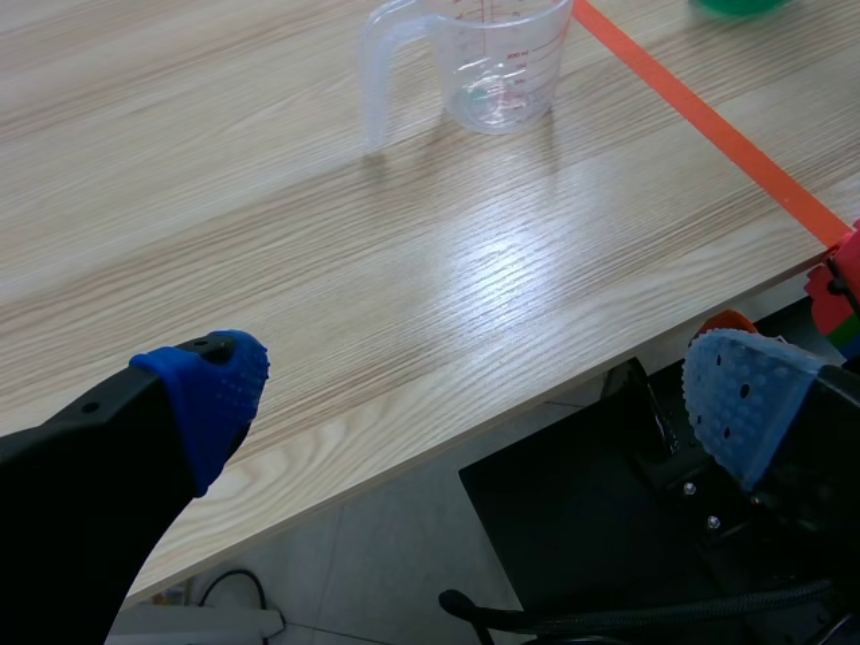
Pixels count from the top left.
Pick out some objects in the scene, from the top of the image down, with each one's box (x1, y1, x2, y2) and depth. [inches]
clear plastic measuring cup: [361, 0, 574, 149]; 11.5 in
orange tape strip: [572, 0, 851, 247]; 11.7 in

